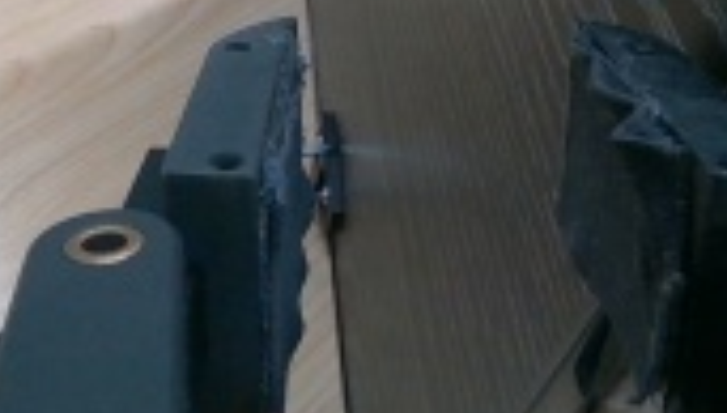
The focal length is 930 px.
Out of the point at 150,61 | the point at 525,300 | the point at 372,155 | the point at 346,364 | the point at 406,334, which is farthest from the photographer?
the point at 150,61

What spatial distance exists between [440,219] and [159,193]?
0.134 metres

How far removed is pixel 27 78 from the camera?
1.092 feet

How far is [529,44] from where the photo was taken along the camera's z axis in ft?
0.523

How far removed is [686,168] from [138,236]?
4.5 cm

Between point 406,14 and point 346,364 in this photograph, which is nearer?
point 406,14

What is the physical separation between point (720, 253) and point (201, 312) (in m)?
0.044

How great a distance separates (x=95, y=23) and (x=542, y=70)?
25.5cm

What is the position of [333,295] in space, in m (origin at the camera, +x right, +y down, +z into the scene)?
(-0.011, 0.031, 0.342)

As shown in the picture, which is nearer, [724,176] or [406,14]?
[724,176]

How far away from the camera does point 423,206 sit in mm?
227

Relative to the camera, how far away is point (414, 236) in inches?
9.29

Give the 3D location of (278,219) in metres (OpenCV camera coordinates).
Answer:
(-0.008, 0.001, 0.088)

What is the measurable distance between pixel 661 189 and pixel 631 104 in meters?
0.010

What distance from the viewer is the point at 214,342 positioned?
0.083 m

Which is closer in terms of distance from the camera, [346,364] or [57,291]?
[57,291]

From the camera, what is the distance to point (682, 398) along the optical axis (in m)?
0.084

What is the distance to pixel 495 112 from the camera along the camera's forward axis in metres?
0.177

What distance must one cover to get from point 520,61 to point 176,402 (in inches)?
4.62

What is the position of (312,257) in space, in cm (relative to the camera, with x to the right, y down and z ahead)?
(-1.9, 1.8, 34.8)

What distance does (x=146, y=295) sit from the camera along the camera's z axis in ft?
0.225

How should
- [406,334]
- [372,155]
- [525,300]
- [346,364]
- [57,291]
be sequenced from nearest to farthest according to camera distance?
[57,291]
[525,300]
[406,334]
[372,155]
[346,364]

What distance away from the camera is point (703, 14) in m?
0.091
